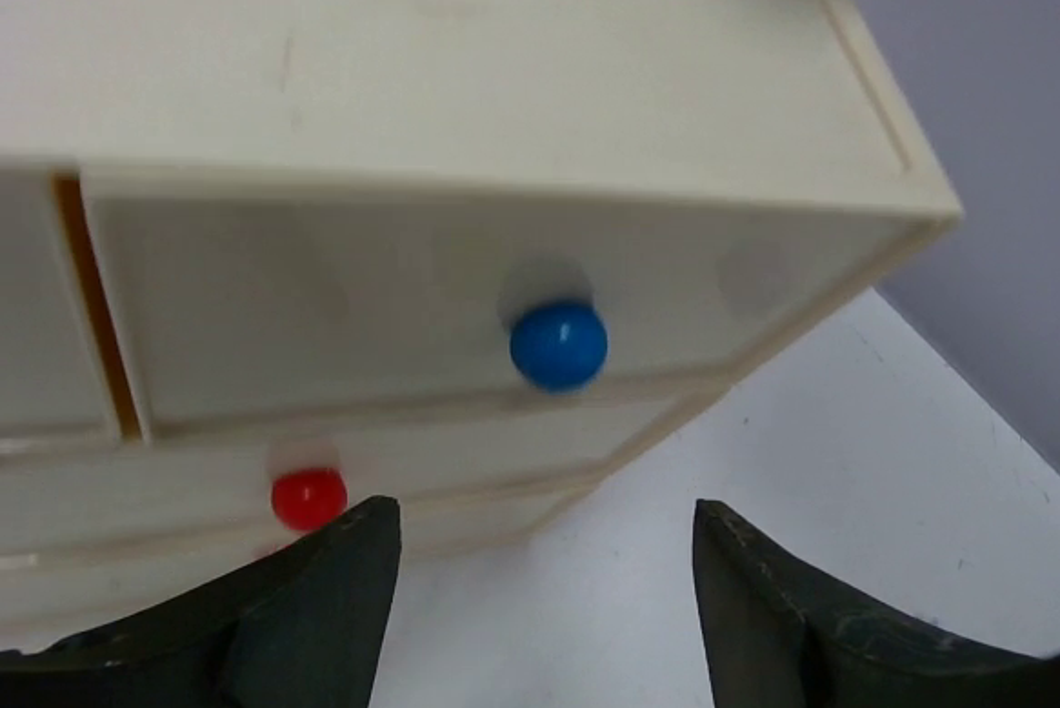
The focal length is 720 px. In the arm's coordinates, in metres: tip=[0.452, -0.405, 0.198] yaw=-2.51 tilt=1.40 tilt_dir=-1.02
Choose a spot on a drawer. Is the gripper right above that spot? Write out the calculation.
Drawer: pixel (280, 304)
Spot straight below the gripper: (380, 663)
Offset right in the picture ~ -0.057 m
Offset up in the picture ~ 0.011 m
Picture right, in the arm's axes = (cos(yaw), sin(yaw)) = (cos(-2.51), sin(-2.51)) = (-0.807, -0.590)
Picture up, in the arm's axes = (-sin(yaw), cos(yaw)) = (0.590, -0.807)
Move = offset right * picture right + offset up * picture up = -0.057 * (-0.807, -0.590) + 0.011 * (0.590, -0.807) = (0.052, 0.025) m
Goal = tip + move = (0.452, -0.405) + (0.052, 0.025) = (0.504, -0.380) m
Distance to move = sqrt(0.052**2 + 0.025**2) = 0.058 m
Lined up (within 0.02 m)? 0.058 >= 0.02, so no
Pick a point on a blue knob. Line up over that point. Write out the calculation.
Blue knob: pixel (559, 337)
Spot straight below the gripper: (380, 663)
Offset right in the picture ~ -0.011 m (as if seen from straight overhead; perspective puts the point's pixel right of the landing spot)
Offset up in the picture ~ 0.018 m
Picture right, in the arm's axes = (cos(yaw), sin(yaw)) = (cos(-2.51), sin(-2.51)) = (-0.807, -0.590)
Picture up, in the arm's axes = (-sin(yaw), cos(yaw)) = (0.590, -0.807)
Move = offset right * picture right + offset up * picture up = -0.011 * (-0.807, -0.590) + 0.018 * (0.590, -0.807) = (0.019, -0.008) m
Goal = tip + move = (0.452, -0.405) + (0.019, -0.008) = (0.471, -0.413) m
Distance to move = sqrt(0.019**2 + (-0.008)**2) = 0.021 m
Lined up before the move (within 0.02 m)? 0.021 >= 0.02, so no
